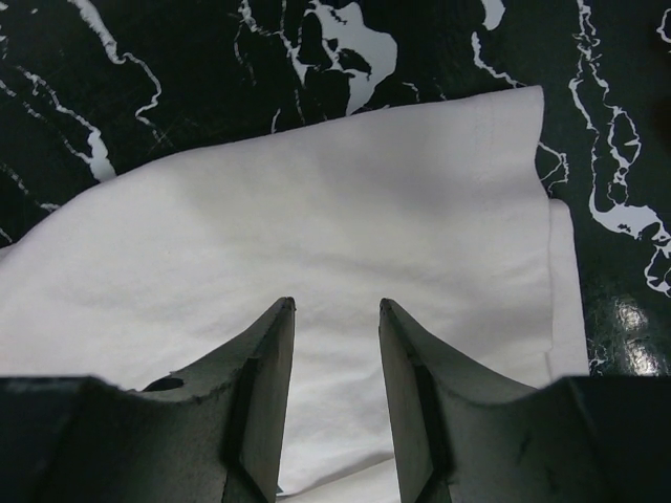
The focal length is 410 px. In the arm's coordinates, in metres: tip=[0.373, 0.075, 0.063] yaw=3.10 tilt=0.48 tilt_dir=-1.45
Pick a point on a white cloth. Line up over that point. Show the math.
White cloth: pixel (415, 204)
Going straight down, the gripper lands at: (345, 253)
Gap right in the picture ≈ 0.032 m
Gap up in the picture ≈ 0.024 m
Picture right, in the arm's axes = (cos(yaw), sin(yaw)) = (cos(3.10), sin(3.10)) = (-0.999, 0.042)
Picture up, in the arm's axes = (-sin(yaw), cos(yaw)) = (-0.042, -0.999)
Move = gap right * picture right + gap up * picture up = 0.032 * (-0.999, 0.042) + 0.024 * (-0.042, -0.999) = (-0.033, -0.023) m
New position = tip + move = (0.373, 0.075) + (-0.033, -0.023) = (0.340, 0.052) m
Length of the move = sqrt((-0.033)^2 + (-0.023)^2) = 0.040 m
Already lined up (within 0.02 m)? 0.040 >= 0.02, so no
